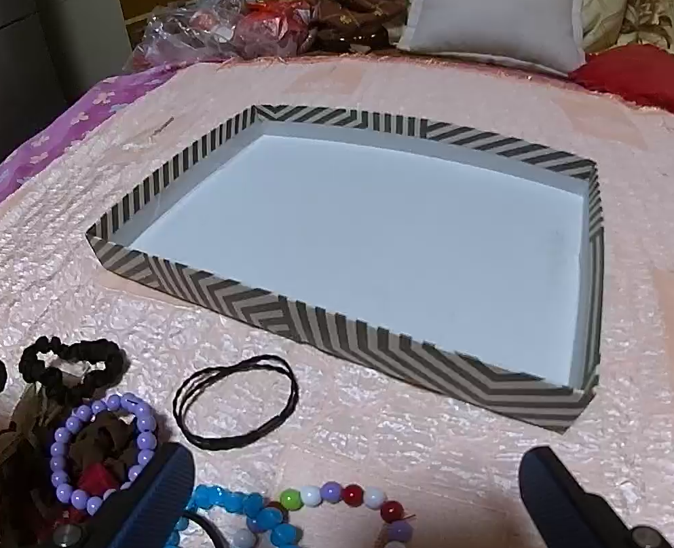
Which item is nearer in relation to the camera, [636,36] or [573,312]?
[573,312]

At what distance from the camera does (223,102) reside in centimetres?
54.9

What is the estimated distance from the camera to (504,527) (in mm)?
140

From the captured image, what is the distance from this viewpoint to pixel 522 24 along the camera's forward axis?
0.721 metres

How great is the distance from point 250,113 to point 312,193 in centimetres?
14.5

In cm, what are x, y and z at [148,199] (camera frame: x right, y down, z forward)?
(-15.5, -6.6, 31.8)

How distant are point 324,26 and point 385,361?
2.954ft

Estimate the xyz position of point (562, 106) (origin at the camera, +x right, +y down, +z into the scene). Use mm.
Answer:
(291, -231, 461)

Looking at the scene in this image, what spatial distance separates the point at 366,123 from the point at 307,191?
0.094m

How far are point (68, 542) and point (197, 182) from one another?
0.342 metres

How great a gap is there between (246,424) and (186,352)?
6.2 cm

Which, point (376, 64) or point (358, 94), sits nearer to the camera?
point (358, 94)

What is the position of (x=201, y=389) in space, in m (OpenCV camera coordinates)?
(-0.073, 0.059, 0.206)

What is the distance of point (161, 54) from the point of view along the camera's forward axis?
800 mm

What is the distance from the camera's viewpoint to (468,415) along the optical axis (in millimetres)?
181

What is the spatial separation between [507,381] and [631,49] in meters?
0.856

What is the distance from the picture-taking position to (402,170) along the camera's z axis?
340mm

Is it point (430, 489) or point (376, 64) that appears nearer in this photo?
point (430, 489)

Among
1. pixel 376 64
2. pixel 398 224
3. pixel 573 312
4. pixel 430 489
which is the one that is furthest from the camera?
pixel 376 64

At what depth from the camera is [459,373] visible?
0.169 metres

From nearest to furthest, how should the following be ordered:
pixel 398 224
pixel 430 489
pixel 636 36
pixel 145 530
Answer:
pixel 145 530 < pixel 430 489 < pixel 398 224 < pixel 636 36

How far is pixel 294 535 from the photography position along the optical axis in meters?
0.140

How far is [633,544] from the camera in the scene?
0.052 m
